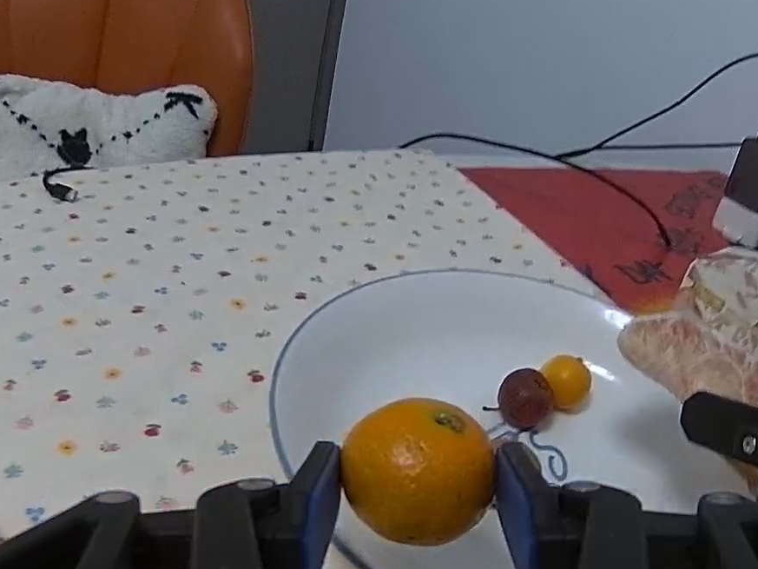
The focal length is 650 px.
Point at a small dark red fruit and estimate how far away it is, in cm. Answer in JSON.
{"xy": [523, 398], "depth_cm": 26.8}
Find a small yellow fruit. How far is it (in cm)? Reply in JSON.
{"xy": [569, 381], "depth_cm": 28.2}
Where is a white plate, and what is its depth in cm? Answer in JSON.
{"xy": [340, 332], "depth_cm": 26.9}
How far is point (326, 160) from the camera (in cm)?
51.6
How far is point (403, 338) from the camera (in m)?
0.29
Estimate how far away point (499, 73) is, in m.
1.19
